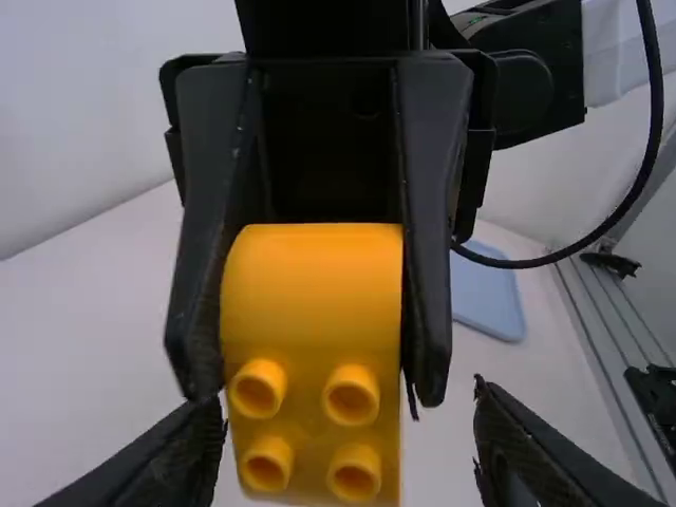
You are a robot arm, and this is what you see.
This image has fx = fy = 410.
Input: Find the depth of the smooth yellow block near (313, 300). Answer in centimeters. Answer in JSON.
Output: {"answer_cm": 6.6}
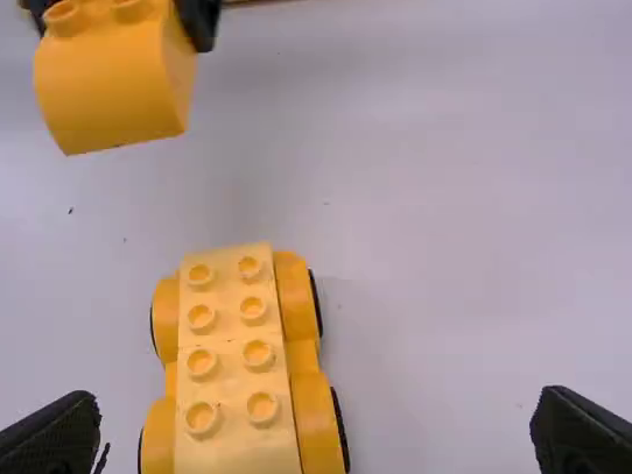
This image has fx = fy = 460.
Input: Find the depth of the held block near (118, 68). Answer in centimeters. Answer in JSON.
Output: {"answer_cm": 10.4}
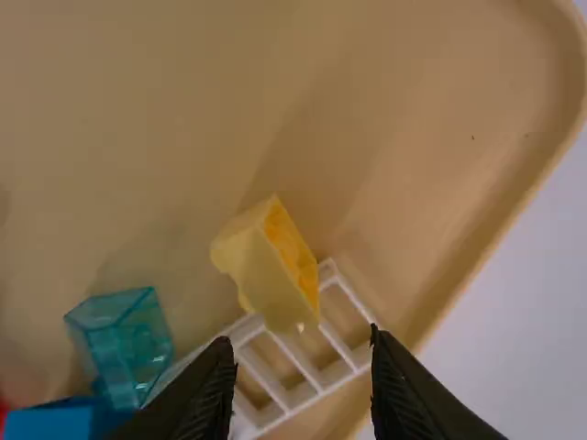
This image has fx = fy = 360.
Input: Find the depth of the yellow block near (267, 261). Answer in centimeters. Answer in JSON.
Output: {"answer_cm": 9.0}
